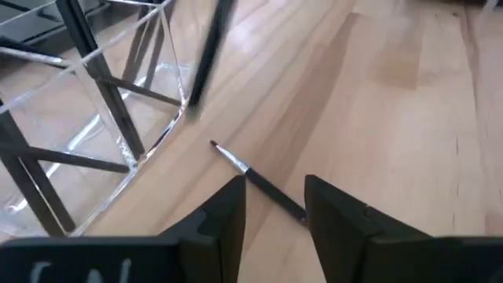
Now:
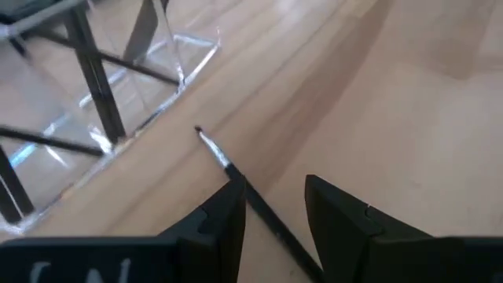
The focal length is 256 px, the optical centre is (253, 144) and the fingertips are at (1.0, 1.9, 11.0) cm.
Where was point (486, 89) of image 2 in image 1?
[427, 96]
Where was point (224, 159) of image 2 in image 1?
[243, 166]
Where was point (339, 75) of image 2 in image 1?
[319, 92]
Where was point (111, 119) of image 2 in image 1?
[134, 137]
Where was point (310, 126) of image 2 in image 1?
[306, 134]
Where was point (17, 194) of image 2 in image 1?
[60, 213]
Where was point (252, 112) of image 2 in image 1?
[257, 126]
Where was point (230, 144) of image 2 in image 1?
[245, 153]
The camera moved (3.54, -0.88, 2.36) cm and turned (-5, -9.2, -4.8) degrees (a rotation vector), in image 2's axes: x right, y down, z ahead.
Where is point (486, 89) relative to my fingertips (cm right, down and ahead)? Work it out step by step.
In image 1: (427, 96)
Lens distortion: small
With the camera's turn undone = (427, 96) rotated by (5, 9.2, 4.8) degrees = (505, 83)
Shift in x = 505 - 486 = 19 px
Pixels from centre = 505 - 253 = 252 px
Depth = (focal length * move right - pixels from centre * move ahead) / shift = (256 * 3.54 - 252 * 2.36) / 19 = (906.24 - 594.72) / 19 = 311.52 / 19 = 16.4 cm
Right of the camera: about 15.1 cm
Down from the camera: about -3.6 cm
Offset = (right, down, depth) - fingertips = (15.1, -3.6, 16.4) - (1.0, 1.9, 11.0) = (14.1, -5.5, 5.4) cm
Between the fingers? no
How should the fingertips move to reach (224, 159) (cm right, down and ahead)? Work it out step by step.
In image 1: (243, 166)
Lens distortion: small
With the camera's turn undone = (243, 166) rotated by (5, 9.2, 4.8) degrees = (283, 144)
Shift in x = 283 - 224 = 59 px
Pixels from centre = 283 - 253 = 30 px
Depth = (focal length * move right - pixels from centre * move ahead) / shift = (256 * 3.54 - 30 * 2.36) / 59 = (906.24 - 70.8) / 59 = 835.44 / 59 = 14.2 cm
Right of the camera = (x - centre x) * depth / focal length = (224 - 253) * 14.2 / 256 = -1.6 cm
Down from the camera = (y - centre y) * depth / focal length = (159 - 144) * 14.2 / 256 = 0.8 cm
Offset = (right, down, depth) - fingertips = (-1.6, 0.8, 14.2) - (1.0, 1.9, 11.0) = (-2.6, -1.1, 3.2) cm
Between the fingers? no
